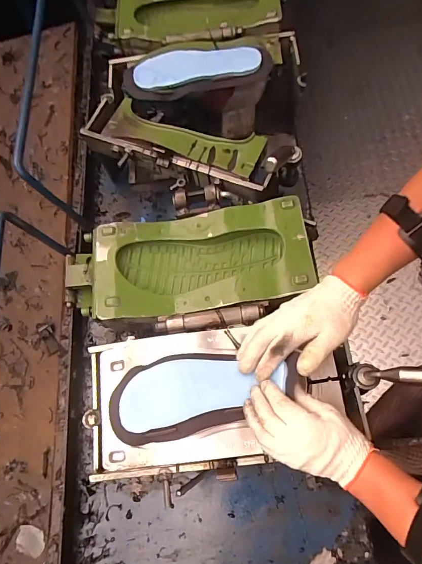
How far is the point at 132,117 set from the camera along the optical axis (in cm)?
72.1

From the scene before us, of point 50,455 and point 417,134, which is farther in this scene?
point 417,134

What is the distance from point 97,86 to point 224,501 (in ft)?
3.383

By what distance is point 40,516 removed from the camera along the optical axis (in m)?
0.605

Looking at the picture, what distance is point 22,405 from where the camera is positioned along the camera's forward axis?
696mm

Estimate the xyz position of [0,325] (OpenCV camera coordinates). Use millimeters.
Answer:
(-453, 101, 780)

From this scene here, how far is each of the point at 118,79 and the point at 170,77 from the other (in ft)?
0.528

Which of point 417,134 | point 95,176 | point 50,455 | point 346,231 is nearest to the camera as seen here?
point 50,455

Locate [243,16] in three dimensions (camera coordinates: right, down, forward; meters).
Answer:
(0.073, -0.572, 0.896)

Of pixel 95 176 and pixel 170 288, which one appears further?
pixel 95 176

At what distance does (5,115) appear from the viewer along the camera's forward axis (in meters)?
1.047

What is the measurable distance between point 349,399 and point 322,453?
114 mm

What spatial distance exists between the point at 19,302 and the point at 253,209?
0.550m

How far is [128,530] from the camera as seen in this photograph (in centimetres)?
54.3

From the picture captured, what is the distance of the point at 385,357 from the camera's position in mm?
1261

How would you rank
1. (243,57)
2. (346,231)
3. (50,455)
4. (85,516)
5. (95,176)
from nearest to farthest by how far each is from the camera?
(85,516), (50,455), (243,57), (95,176), (346,231)

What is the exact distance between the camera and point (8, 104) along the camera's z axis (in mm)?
1063

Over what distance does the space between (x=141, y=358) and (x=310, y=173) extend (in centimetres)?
143.8

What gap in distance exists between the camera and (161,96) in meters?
0.736

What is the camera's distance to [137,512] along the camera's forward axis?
1.816 feet

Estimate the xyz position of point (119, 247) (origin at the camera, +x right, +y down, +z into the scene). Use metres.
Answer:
(-0.146, -0.049, 0.595)

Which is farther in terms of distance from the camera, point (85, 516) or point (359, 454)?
point (85, 516)

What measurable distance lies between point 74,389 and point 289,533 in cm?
44.5
